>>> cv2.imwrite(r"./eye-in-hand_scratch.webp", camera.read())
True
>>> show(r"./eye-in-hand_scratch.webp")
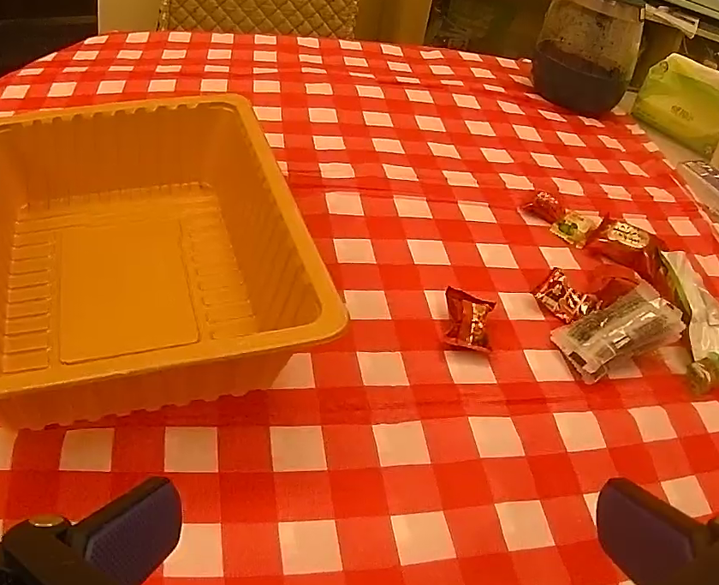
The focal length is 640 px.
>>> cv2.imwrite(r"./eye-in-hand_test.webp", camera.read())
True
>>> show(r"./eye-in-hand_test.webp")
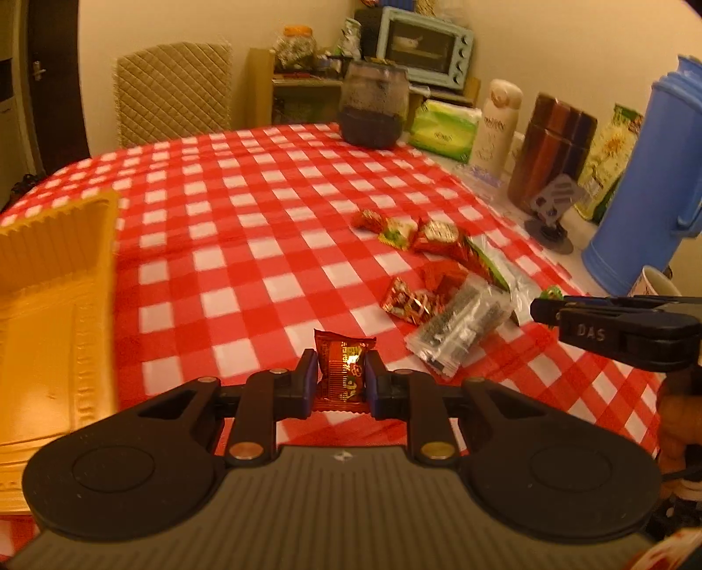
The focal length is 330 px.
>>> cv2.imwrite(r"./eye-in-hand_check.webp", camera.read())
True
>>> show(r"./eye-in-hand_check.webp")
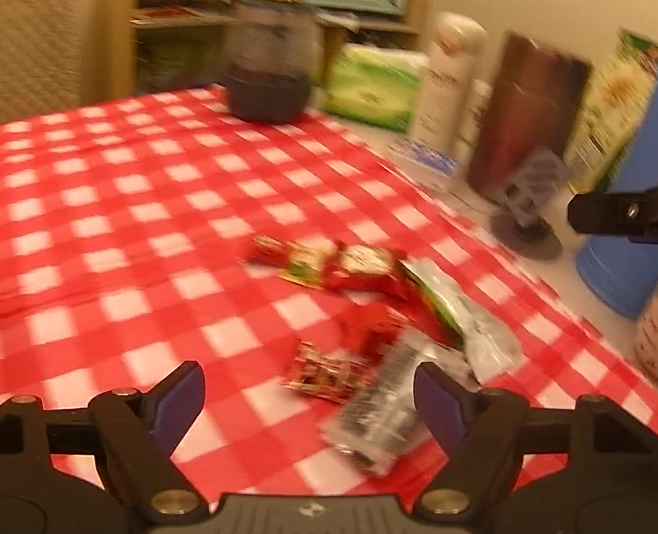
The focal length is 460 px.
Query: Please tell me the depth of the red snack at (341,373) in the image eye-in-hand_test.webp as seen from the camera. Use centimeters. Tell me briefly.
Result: I'd estimate 14.3 centimeters.
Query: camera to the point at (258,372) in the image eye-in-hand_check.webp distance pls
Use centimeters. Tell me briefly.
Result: Looks like 28.4 centimeters.
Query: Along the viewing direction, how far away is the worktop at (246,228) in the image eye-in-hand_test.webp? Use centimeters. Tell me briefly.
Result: Estimated at 33.4 centimeters.
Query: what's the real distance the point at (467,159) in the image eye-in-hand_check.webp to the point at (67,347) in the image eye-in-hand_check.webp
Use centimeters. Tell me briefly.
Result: roughly 54.3 centimeters
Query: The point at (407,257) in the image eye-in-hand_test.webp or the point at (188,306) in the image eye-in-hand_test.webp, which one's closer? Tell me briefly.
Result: The point at (188,306) in the image eye-in-hand_test.webp, I think.
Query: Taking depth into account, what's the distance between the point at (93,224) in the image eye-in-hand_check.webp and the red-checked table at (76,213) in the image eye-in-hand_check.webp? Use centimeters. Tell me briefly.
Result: They're about 2.8 centimeters apart.
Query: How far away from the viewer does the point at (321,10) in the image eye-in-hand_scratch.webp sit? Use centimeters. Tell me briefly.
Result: Depth: 131.8 centimeters.
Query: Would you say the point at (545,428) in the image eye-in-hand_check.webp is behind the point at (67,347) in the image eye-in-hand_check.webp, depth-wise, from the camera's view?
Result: no
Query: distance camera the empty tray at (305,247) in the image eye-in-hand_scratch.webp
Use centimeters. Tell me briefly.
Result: That's 35.3 centimeters.
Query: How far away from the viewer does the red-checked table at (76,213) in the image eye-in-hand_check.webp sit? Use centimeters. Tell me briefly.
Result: I'd say 37.5 centimeters.
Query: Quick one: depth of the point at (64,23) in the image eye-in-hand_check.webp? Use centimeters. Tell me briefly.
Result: I'd estimate 88.7 centimeters.
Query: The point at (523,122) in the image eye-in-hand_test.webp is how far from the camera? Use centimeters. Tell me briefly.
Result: 102.1 centimeters, roughly.
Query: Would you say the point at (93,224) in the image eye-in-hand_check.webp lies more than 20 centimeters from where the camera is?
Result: yes
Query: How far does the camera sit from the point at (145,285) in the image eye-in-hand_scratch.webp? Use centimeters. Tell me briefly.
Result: 40.4 centimeters from the camera.
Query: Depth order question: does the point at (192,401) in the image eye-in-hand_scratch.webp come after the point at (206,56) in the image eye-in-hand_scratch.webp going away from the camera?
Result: no
